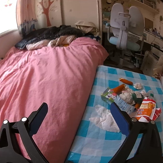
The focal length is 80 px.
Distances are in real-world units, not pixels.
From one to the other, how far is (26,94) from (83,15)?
1302 millimetres

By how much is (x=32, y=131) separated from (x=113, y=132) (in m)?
0.248

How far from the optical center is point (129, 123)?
0.204ft

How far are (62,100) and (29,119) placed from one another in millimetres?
210

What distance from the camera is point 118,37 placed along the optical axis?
0.575 meters

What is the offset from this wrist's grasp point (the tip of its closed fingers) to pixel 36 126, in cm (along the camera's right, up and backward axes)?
(-4.8, -1.9, 6.1)

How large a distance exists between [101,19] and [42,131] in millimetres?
1307

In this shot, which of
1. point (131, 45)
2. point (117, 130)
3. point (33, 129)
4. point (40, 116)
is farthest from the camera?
point (131, 45)

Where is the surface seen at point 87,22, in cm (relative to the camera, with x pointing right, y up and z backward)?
(10.9, 91.4, -93.6)

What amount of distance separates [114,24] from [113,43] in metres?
0.237

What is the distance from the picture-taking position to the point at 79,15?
0.918 m

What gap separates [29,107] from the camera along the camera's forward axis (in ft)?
0.759

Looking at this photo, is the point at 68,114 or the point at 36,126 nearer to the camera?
the point at 36,126

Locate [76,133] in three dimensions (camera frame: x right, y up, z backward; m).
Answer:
(-0.015, -0.164, -0.205)

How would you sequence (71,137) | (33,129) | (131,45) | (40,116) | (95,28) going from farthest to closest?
(95,28) → (131,45) → (71,137) → (40,116) → (33,129)

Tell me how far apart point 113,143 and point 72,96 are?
226 millimetres

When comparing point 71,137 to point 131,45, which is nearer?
point 71,137

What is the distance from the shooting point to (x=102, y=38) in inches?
41.51

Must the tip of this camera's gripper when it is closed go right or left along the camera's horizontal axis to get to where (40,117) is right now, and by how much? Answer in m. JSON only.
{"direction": "left", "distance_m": 0.048}

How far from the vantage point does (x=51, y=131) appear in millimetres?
169

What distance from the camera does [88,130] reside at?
8.64 inches

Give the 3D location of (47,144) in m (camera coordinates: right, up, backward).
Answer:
(-0.086, -0.164, -0.135)

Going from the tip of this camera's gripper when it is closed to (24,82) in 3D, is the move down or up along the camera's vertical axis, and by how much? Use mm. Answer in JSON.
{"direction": "up", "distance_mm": 30}

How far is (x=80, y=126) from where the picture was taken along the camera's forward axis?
0.229m

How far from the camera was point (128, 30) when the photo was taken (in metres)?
0.469

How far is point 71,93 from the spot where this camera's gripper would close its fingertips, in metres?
0.178

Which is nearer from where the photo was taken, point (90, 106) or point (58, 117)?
point (58, 117)
